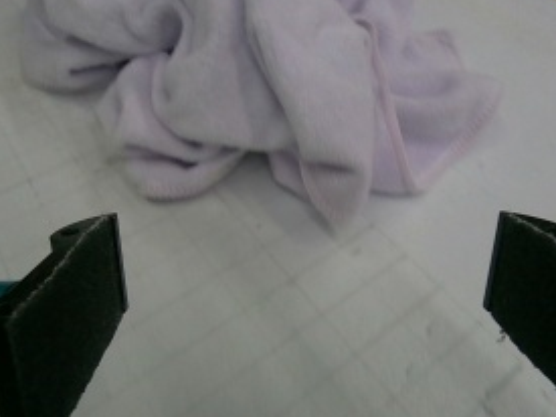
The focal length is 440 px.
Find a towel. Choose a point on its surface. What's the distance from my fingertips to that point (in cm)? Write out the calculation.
Where the fingertips would meet: pixel (292, 243), depth: about 11.2 cm
Towel: pixel (275, 75), depth: about 16.7 cm
Ahead = object depth - fingertip depth = 16.7 - 11.2 = 5.5 cm
Right of the fingertips: about -0.2 cm
Down from the fingertips: about -6.1 cm
Distance = sqrt(ahead^2 + right^2 + down^2) = sqrt(5.5^2 + (-0.2)^2 + (-6.1)^2) = 8.2 cm
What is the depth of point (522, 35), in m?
0.297
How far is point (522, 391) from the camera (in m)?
0.157
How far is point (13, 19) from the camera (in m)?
0.300
